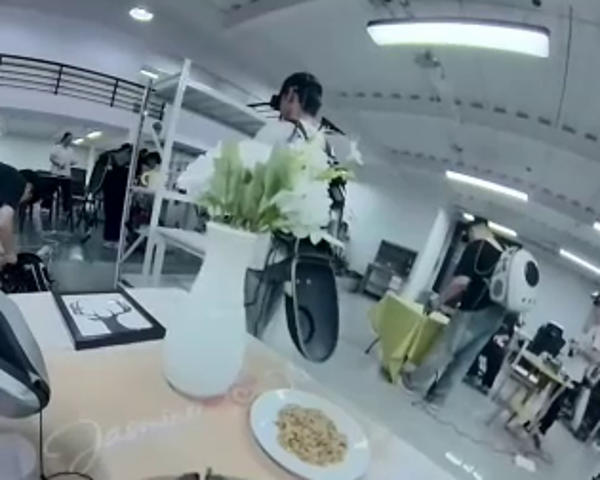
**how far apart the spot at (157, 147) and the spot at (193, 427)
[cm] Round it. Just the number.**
234

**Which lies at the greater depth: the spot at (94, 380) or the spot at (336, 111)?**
spot at (336, 111)

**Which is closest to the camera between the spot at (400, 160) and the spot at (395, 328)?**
spot at (395, 328)

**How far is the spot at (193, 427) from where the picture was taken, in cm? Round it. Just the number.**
24

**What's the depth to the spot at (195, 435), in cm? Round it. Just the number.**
23

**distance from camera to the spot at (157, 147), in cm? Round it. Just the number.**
214

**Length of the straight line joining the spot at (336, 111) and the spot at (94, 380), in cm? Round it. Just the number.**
440

